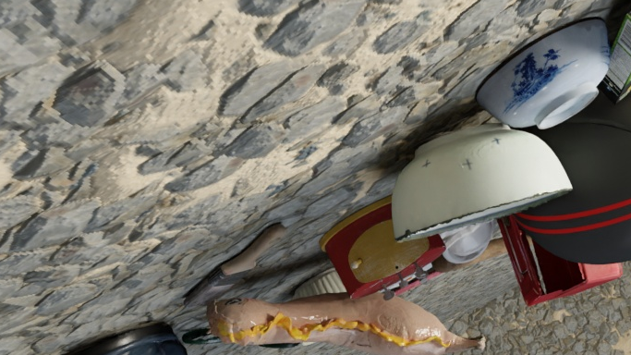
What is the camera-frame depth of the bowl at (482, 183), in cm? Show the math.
Edge pixels: (390, 203), (558, 158)
Actual size parallel to the image plane: about 14.6 cm
Size in the image = sqrt((558 - 390)^2 + (203 - 158)^2) = 174 px
Focal length: about 850 px
Depth = focal length * actual size / size in the image = 850 * 14.6 / 174 = 71.3 cm
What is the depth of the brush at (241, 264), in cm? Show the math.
Edge pixels: (185, 307), (285, 227)
Actual size parallel to the image plane: about 11.5 cm
Size in the image = sqrt((285 - 185)^2 + (307 - 227)^2) = 128 px
Depth = focal length * actual size / size in the image = 850 * 11.5 / 128 = 76.4 cm
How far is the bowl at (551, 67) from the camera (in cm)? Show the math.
Edge pixels: (479, 103), (607, 26)
Actual size parallel to the image plane: about 11.6 cm
Size in the image = sqrt((607 - 479)^2 + (103 - 26)^2) = 149 px
Depth = focal length * actual size / size in the image = 850 * 11.6 / 149 = 66.2 cm
